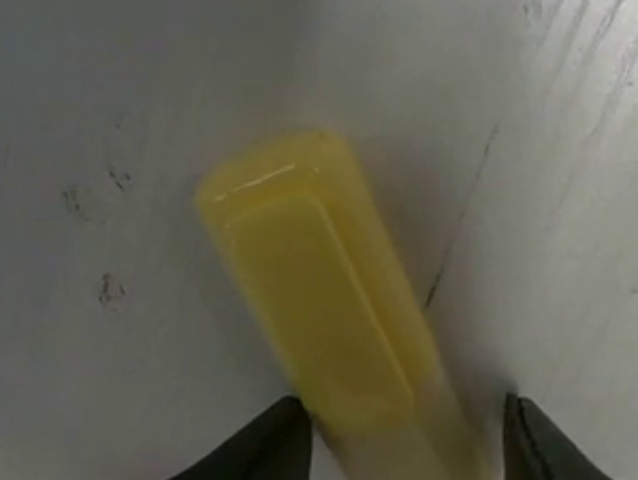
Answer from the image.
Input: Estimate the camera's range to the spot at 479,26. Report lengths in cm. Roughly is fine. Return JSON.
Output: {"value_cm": 12}
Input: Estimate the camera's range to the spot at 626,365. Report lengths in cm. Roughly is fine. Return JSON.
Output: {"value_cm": 14}
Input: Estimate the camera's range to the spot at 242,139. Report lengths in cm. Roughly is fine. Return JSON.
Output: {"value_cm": 13}
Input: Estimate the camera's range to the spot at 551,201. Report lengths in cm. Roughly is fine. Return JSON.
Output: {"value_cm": 13}
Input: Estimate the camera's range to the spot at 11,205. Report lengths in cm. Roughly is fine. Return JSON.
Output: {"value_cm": 13}
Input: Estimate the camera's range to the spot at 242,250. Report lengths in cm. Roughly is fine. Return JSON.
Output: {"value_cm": 12}
